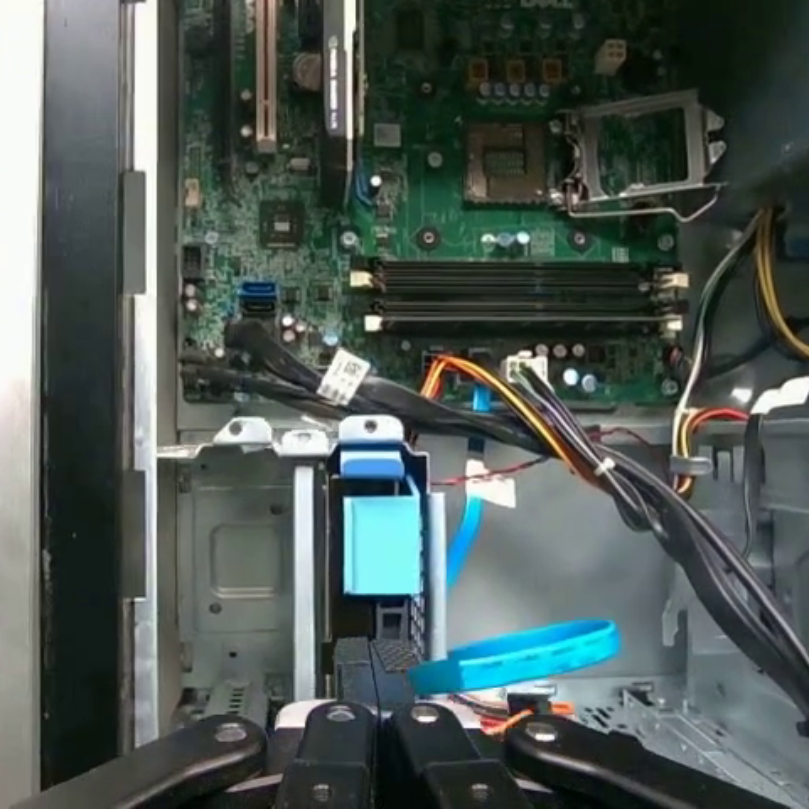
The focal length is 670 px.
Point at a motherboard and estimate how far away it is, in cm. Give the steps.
Position in the image: (420, 181)
Edge pixels: (181, 203), (671, 203)
Size in the image = 671 - 181 = 490 px
True size ≈ 23.2 cm
Distance from the camera = focal length × true size / size in the image = 670 × 23.2 / 490 = 31.7 cm
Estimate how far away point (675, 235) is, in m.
0.328
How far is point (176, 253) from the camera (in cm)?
32.0
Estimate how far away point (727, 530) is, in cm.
27.3
